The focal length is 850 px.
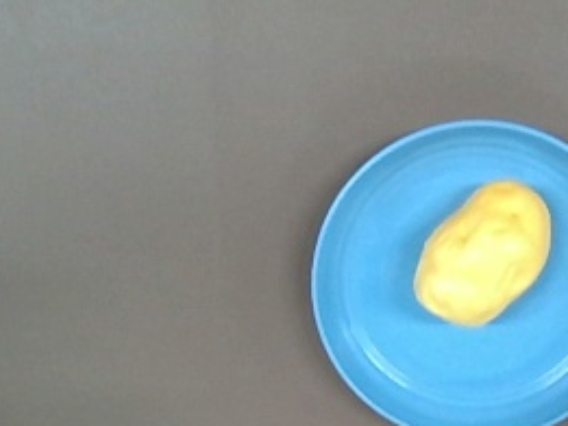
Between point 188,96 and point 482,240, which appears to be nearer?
point 482,240

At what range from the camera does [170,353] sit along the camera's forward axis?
560mm

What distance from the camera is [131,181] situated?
548mm

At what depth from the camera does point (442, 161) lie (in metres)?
0.503

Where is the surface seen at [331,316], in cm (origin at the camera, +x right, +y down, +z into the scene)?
(3.0, 6.5, 52.6)

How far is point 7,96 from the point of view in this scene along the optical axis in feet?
1.819

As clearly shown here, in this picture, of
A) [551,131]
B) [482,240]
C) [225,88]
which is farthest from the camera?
[225,88]

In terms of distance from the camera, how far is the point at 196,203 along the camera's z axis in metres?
0.542

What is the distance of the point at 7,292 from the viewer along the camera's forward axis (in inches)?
22.58

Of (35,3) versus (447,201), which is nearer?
(447,201)

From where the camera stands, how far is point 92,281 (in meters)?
0.562

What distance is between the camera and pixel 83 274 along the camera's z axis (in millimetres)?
563

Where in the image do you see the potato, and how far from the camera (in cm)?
[486, 251], 46.4 cm

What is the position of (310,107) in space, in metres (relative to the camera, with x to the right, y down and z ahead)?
(0.017, -0.062, 0.522)

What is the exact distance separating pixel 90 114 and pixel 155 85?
4.4cm

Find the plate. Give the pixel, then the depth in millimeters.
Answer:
(381, 342), 528 millimeters

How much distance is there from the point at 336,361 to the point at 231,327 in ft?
0.241

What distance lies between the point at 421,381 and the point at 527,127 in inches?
6.78

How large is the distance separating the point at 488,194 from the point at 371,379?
14.1 centimetres
